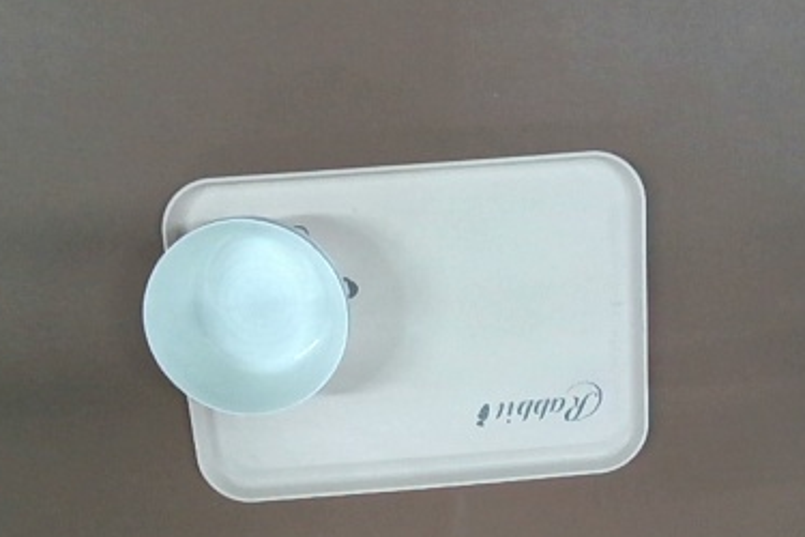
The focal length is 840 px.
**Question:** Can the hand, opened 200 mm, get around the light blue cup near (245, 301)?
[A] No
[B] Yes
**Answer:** [B] Yes

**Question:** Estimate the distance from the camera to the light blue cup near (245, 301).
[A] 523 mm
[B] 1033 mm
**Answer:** [A] 523 mm

